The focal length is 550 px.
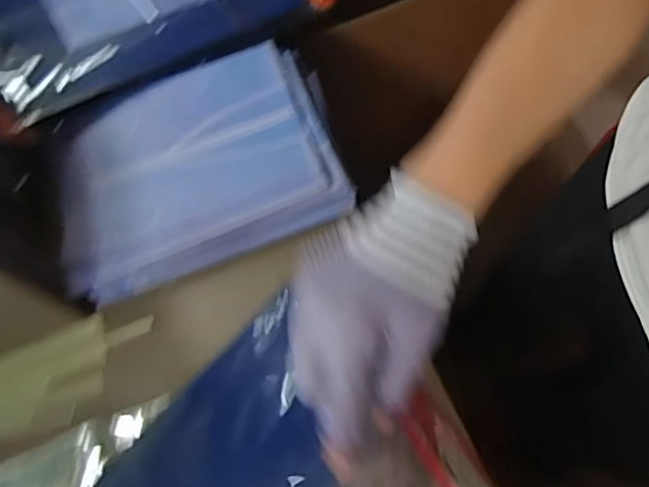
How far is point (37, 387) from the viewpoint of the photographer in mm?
593

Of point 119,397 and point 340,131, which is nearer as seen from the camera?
point 119,397

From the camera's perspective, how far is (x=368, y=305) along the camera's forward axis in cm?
29.2

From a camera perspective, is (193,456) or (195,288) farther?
(195,288)

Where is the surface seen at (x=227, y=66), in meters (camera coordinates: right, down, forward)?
(-0.116, -0.216, 0.682)

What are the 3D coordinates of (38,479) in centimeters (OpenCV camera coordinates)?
(-25.7, 21.3, 55.8)

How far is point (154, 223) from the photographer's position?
61.3cm

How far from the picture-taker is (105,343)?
1.989ft

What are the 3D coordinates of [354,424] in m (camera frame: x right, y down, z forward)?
(0.017, 0.095, 0.301)

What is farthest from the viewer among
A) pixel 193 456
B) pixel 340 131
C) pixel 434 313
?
pixel 340 131

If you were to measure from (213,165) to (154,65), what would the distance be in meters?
0.160

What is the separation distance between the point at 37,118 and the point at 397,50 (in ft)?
2.185

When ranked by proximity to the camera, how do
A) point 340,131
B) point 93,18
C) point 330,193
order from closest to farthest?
point 330,193
point 93,18
point 340,131

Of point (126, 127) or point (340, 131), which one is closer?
point (126, 127)

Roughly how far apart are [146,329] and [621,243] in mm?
469

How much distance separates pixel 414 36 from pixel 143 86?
1.923ft

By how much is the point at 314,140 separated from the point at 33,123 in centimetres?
31.5

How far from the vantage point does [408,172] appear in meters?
0.311

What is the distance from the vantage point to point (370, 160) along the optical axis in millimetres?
1158

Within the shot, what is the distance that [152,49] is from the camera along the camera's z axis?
70.5cm

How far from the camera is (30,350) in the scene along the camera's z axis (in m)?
0.601

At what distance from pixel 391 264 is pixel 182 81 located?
49.4cm

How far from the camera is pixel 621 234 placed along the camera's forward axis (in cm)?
42.9
